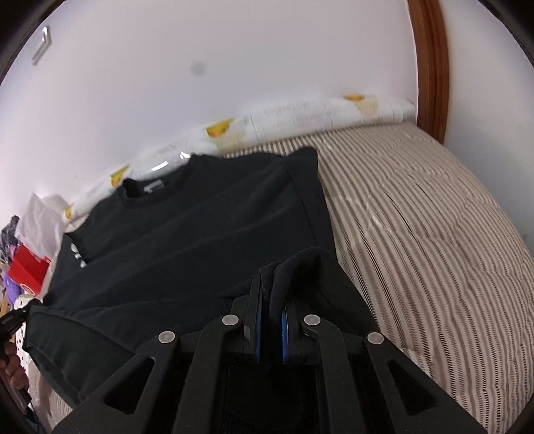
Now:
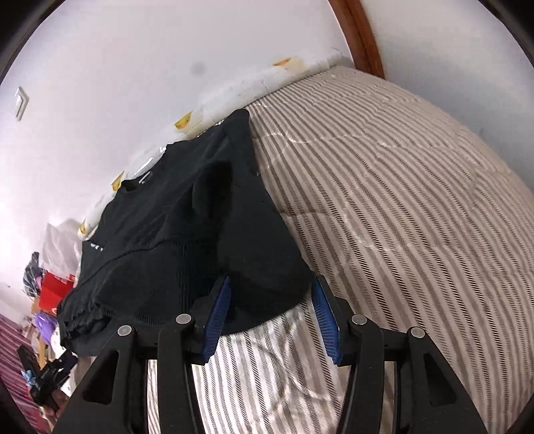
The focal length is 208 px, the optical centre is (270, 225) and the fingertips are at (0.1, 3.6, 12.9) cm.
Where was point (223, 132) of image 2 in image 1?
[286, 174]
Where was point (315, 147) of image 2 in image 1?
[408, 246]
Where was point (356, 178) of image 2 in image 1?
[450, 308]
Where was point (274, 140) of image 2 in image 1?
[351, 210]
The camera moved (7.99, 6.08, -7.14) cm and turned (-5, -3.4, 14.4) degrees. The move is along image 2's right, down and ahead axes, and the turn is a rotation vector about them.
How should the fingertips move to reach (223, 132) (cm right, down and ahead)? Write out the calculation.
Same point in image 1: (286, 174)
Lens distortion: too large to triangulate
Depth by eye ≈ 29.7 cm
Right of the camera ≈ -7.4 cm
Down from the camera ≈ -14.6 cm
Offset = (right, down, depth) - fingertips = (-7.4, -14.6, 29.7) - (0.1, 3.6, 12.9) = (-7.5, -18.2, 16.8) cm
Between the fingers? no
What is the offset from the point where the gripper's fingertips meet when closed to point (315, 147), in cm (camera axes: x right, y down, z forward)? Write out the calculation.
Same point in image 1: (408, 246)
Lens distortion: too large to triangulate
Depth by eye ≈ 21.7 cm
Right of the camera ≈ 5.0 cm
Down from the camera ≈ -8.7 cm
Offset = (right, down, depth) - fingertips = (5.0, -8.7, 21.7) - (0.1, 3.6, 12.9) = (4.9, -12.3, 8.8) cm
Between the fingers? no
